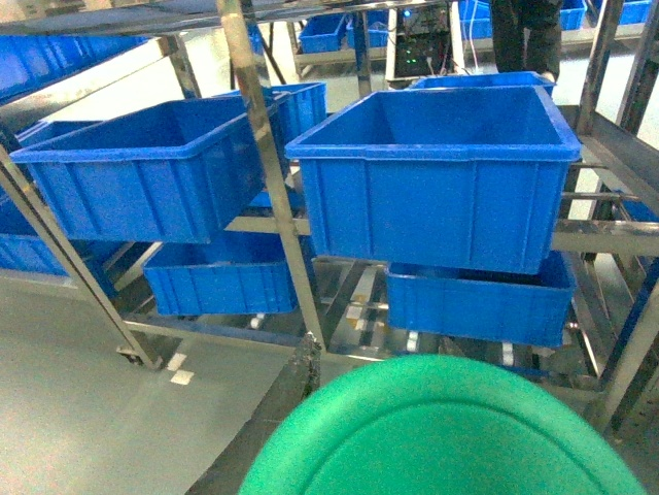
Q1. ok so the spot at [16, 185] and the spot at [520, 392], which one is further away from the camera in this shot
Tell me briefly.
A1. The spot at [16, 185], I'd say.

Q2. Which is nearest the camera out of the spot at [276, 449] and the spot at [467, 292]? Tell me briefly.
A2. The spot at [276, 449], I think.

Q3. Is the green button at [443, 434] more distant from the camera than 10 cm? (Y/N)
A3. N

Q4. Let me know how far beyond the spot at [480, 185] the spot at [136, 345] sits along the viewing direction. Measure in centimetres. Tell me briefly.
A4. Depth difference is 81.4 cm.

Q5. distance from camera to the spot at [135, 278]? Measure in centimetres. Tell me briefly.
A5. 131.0 cm, roughly.

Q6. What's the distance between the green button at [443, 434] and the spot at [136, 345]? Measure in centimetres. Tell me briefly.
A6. Looks like 142.5 cm.

